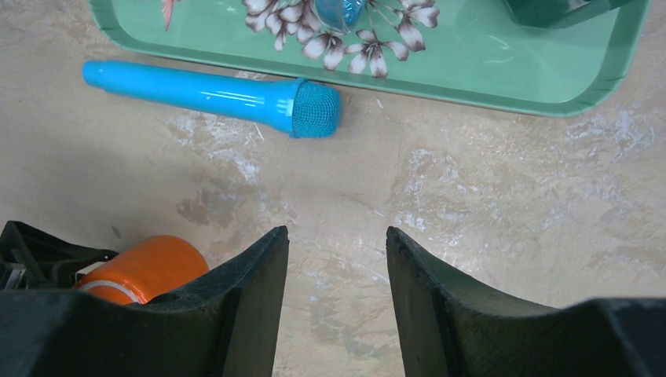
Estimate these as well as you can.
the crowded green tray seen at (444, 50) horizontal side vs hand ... right
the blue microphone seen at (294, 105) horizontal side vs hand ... left
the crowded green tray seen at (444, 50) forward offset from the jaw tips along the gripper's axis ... 195 mm
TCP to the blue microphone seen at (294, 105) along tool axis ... 146 mm
